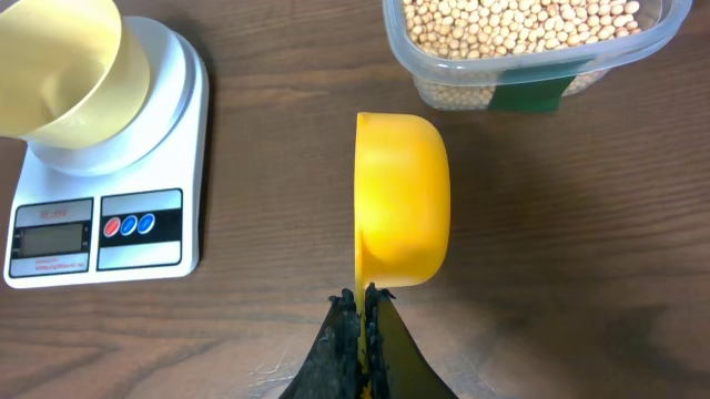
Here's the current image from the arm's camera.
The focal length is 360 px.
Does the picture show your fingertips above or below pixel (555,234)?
Below.
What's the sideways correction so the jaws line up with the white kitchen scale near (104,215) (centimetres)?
Left by 18.4 cm.
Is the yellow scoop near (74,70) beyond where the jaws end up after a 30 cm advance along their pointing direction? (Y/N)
N.
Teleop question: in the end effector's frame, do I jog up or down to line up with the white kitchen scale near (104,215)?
Down.
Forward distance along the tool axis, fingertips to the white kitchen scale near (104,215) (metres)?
0.162 m.
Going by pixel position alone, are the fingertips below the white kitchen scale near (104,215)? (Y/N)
Y.
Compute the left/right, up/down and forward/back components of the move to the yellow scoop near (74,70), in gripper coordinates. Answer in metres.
Left by 0.218 m, up by 0.046 m and forward by 0.222 m.
